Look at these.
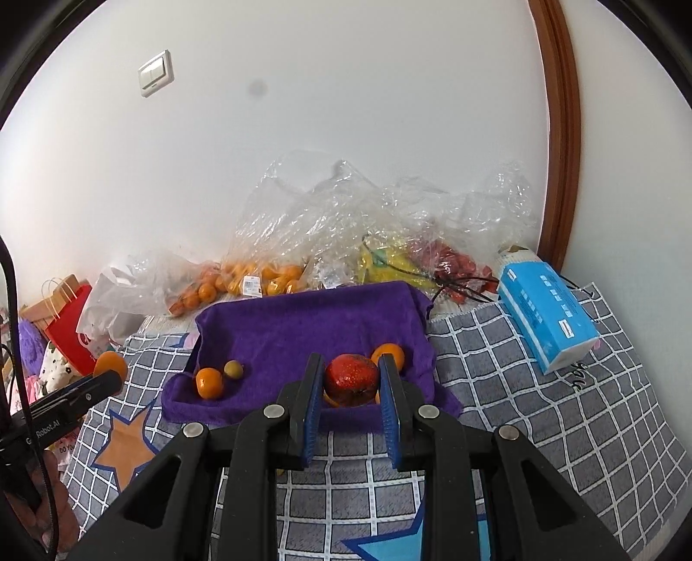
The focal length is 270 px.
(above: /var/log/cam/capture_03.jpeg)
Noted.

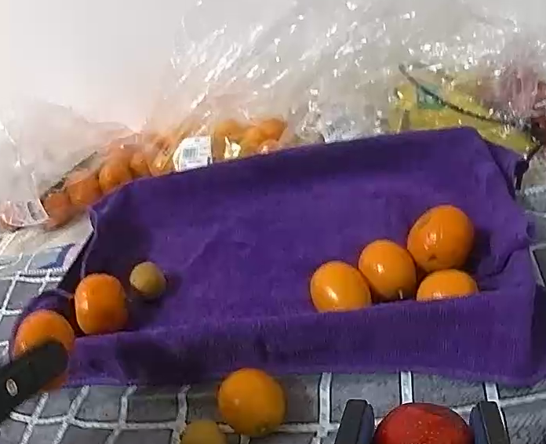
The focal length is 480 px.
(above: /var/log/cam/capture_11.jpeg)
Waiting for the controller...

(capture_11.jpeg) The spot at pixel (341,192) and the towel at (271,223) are 6.2 centimeters apart.
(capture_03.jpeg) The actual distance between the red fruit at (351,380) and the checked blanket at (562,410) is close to 26.9 centimeters.
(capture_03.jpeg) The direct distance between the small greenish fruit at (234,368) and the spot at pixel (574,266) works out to 68.5 centimeters.
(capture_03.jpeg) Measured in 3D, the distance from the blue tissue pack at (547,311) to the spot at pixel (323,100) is 46.3 centimeters.
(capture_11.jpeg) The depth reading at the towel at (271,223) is 38.5 centimeters.
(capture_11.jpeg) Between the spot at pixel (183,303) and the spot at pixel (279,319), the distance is 11.3 centimeters.
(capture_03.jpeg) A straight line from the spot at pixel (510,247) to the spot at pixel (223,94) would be 62.0 centimeters long.
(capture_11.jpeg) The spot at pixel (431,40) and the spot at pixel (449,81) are 4.0 centimeters apart.
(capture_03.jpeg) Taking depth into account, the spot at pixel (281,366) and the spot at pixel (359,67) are 48.9 centimeters apart.
